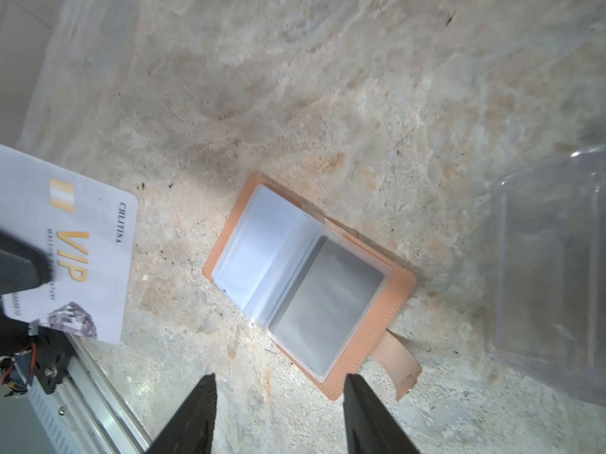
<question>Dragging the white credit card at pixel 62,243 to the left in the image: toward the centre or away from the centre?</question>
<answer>away from the centre</answer>
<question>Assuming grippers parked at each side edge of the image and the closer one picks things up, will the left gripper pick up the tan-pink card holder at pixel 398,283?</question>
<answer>no</answer>
